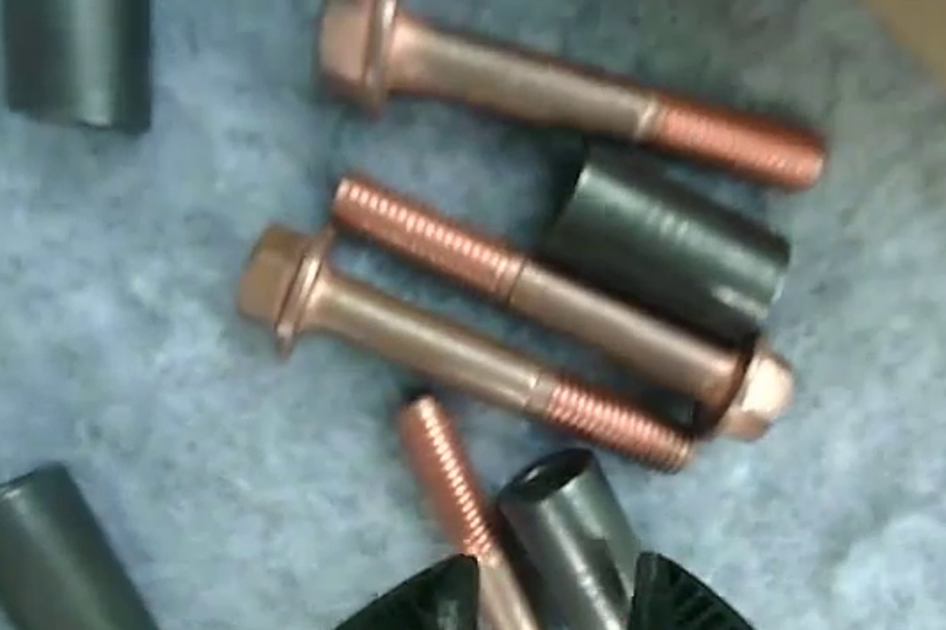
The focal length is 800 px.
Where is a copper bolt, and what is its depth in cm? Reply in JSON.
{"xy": [375, 52], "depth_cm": 10.6}
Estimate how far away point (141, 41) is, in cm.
10.8
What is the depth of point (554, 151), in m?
0.125
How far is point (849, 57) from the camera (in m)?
0.124
